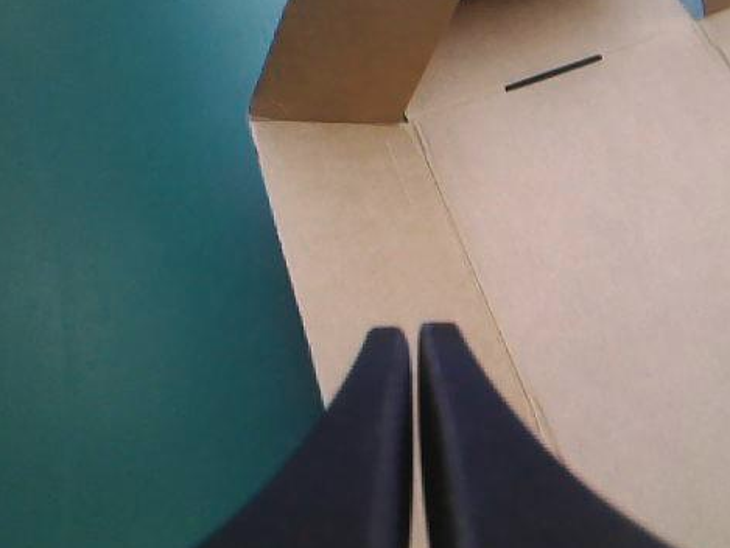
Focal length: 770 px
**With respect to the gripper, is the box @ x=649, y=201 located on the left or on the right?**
Right.

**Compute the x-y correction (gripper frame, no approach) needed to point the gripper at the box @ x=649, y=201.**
Right: 0.128 m / down: 0.080 m.

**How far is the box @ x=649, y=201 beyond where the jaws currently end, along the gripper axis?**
Roughly 0.267 m.

